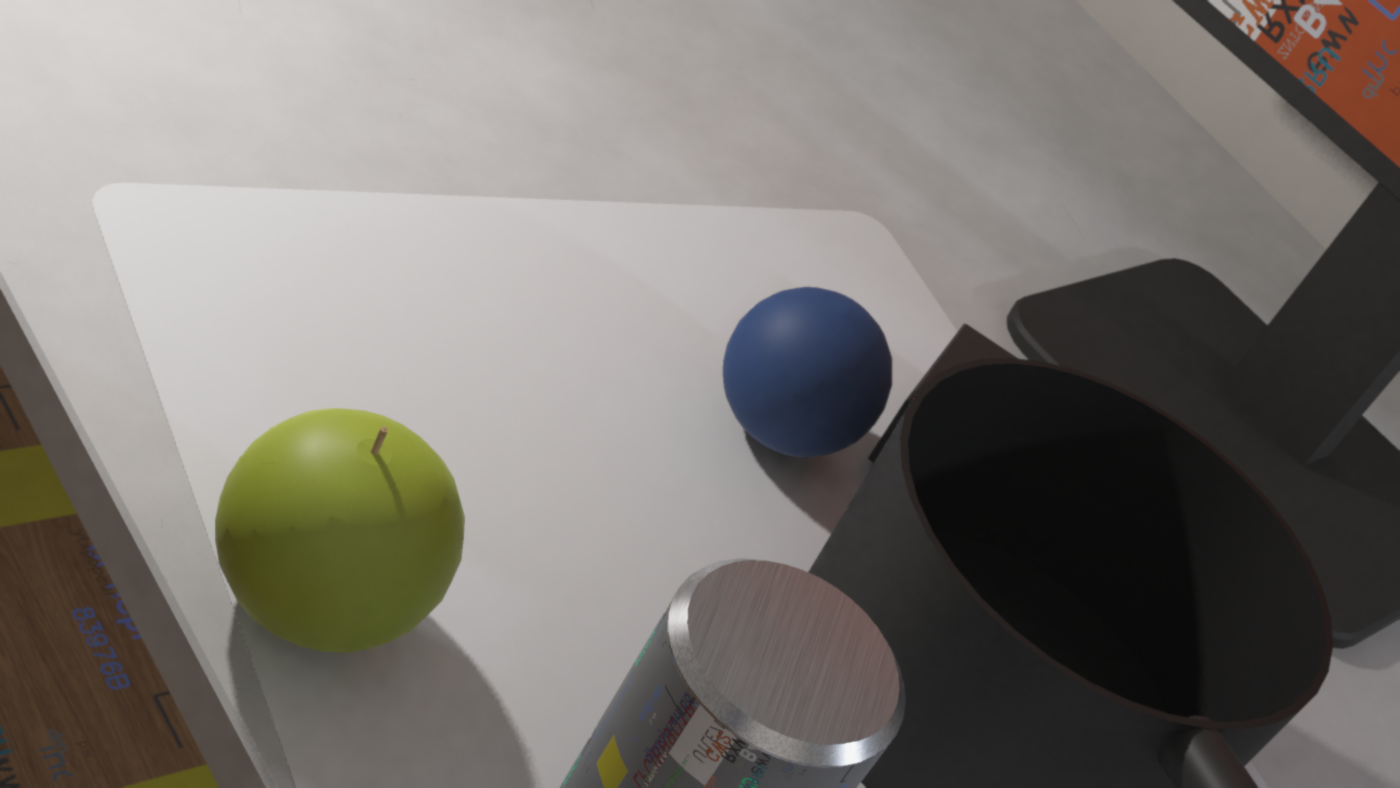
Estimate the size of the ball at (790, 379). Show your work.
Actual size ≈ 6.6 cm
Endpoints: (732, 409), (883, 334)
Size in the image = √((883 − 732)² + (409 − 334)²) = 169 px
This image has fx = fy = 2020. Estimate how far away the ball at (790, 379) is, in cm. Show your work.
Distance = focal length × actual size / size in the image = 2020 × 6.6 / 169 = 78.9 cm
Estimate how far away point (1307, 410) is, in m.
0.943
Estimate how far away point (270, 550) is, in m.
0.604
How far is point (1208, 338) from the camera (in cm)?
100.2
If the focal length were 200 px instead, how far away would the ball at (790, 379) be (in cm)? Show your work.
Distance = focal length × actual size / size in the image = 200 × 6.6 / 169 = 7.8 cm
